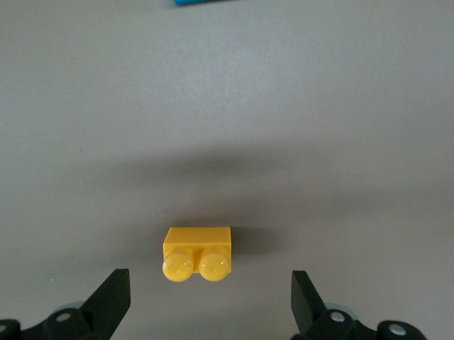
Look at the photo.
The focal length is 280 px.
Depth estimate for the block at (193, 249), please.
Roughly 0.257 m from the viewpoint.
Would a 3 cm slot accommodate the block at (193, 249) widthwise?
no
